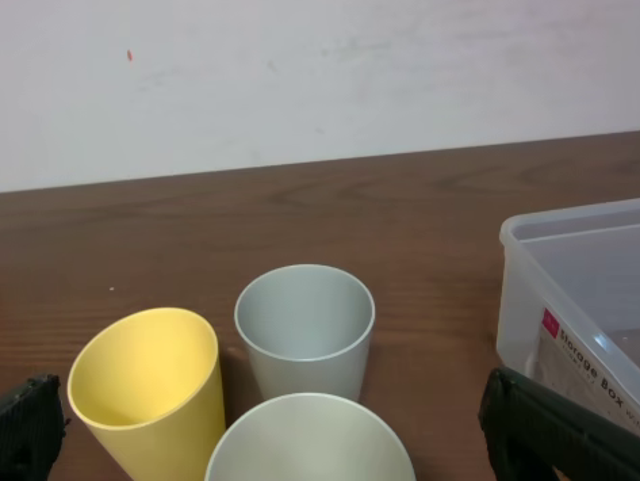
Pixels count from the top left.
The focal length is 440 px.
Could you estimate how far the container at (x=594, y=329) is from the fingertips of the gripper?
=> About 17.3 centimetres from the container at (x=594, y=329).
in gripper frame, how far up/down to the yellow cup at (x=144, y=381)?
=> You'd move 12.3 centimetres down.
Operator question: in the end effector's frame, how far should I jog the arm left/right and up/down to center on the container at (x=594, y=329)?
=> It's 14.4 centimetres right and 4.7 centimetres down in the gripper's frame.
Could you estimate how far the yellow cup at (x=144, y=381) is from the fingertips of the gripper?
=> About 19.6 centimetres from the yellow cup at (x=144, y=381).
